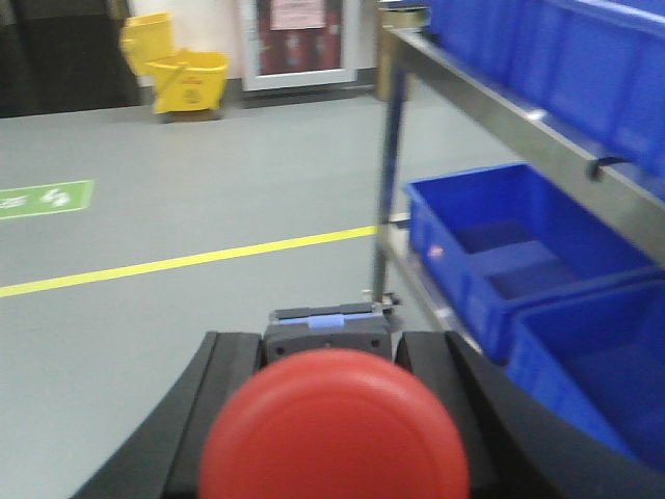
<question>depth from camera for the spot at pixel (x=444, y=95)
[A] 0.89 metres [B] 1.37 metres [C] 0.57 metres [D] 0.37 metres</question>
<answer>[A]</answer>
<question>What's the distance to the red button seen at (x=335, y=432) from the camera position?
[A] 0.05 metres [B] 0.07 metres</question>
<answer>[B]</answer>
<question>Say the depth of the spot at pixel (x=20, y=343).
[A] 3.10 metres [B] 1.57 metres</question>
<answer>[B]</answer>
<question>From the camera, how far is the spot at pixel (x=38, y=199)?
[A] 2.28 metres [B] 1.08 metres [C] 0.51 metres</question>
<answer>[A]</answer>
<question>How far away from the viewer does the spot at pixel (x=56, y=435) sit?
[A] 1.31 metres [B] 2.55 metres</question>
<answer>[A]</answer>
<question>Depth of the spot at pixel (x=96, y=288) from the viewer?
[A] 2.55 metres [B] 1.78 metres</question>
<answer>[B]</answer>
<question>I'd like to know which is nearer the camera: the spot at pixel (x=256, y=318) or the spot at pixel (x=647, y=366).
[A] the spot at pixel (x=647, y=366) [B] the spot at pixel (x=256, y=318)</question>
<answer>[A]</answer>
